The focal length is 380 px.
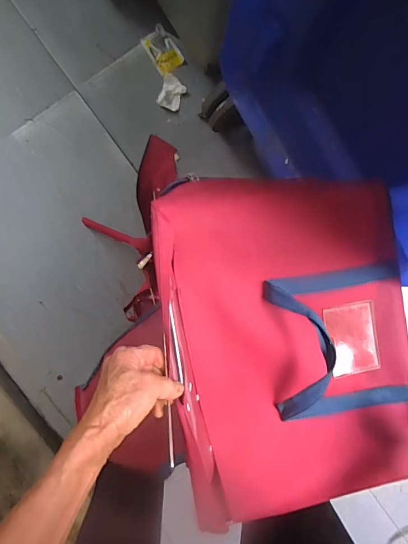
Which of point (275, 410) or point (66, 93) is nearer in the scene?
point (275, 410)

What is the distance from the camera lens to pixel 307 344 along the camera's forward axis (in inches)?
18.73

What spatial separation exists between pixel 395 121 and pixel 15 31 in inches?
40.65

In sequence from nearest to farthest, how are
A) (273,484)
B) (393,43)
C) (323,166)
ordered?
1. (393,43)
2. (273,484)
3. (323,166)

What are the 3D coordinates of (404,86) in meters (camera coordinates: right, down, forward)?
(0.220, -0.203, 0.415)

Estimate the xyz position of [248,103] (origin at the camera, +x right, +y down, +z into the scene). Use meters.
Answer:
(0.077, -0.290, 0.652)

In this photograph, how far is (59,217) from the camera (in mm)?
1008

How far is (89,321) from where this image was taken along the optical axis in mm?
1005

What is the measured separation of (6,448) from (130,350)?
31.13 inches

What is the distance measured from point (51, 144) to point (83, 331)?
502mm

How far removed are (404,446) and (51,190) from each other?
949mm

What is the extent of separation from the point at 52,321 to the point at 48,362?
11.0 cm

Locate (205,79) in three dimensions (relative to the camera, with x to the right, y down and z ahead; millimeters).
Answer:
(5, -513, 1009)

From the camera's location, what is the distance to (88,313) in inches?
39.57

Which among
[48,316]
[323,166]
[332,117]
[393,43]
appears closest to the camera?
[393,43]

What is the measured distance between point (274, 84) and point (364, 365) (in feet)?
1.42

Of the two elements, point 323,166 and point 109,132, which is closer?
point 323,166

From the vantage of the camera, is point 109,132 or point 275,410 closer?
point 275,410

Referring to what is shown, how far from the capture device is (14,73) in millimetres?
1010

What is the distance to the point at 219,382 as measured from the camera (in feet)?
1.58

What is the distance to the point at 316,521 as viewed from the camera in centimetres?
57.3

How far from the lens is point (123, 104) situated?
3.332 ft

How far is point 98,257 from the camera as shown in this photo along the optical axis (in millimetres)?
1010
